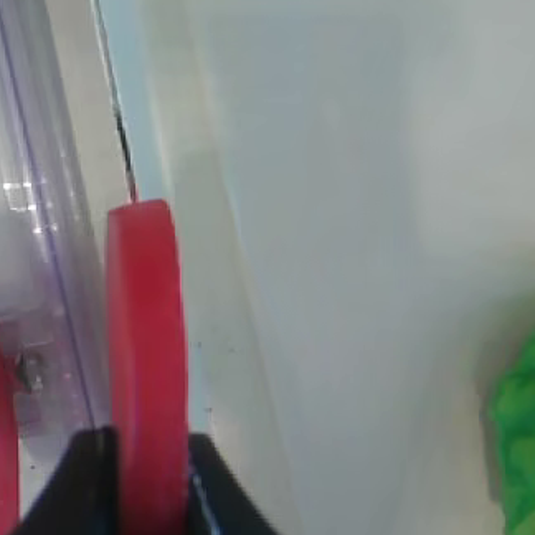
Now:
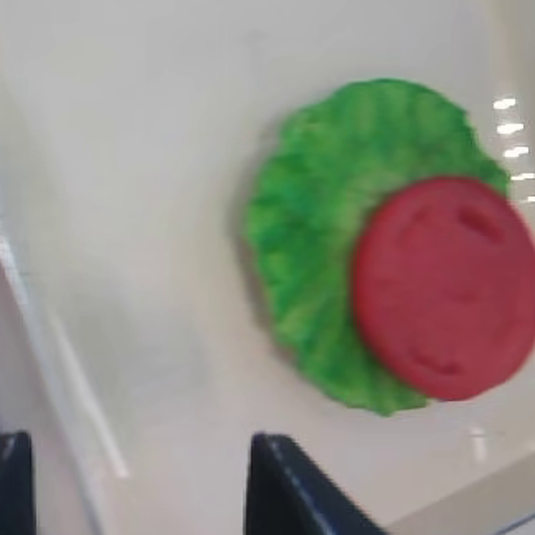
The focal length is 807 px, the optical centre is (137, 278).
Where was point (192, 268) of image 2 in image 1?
[418, 422]
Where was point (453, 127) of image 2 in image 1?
out of view
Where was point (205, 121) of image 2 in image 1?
[467, 244]
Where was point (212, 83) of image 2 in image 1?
[485, 196]
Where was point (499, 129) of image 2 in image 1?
out of view
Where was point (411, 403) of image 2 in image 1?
out of view
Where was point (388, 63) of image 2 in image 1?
out of view
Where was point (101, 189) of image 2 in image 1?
[313, 320]
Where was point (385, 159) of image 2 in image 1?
out of view
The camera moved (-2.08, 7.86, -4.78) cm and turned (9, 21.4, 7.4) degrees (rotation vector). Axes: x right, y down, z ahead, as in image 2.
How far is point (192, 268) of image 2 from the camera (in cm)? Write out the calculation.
Same point in image 1: (418, 422)
Lens distortion: small
Corrected for the turn = (418, 422) rotated by (-9, -21.4, -7.4) degrees = (134, 528)
Shift in y = 528 - 268 = 260 px
Pixels from centre = 528 - 278 = 250 px
Depth = (focal length × move down - pixels from centre × move ahead) / shift = (807 × 7.86 - 250 × (-4.78)) / 260 = (6343.02 - (-1195)) / 260 = 7538.02 / 260 = 29.0 cm
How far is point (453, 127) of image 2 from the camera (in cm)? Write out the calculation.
Same point in image 1: out of view, so can't triangulate
Depth ≈ 30.7 cm
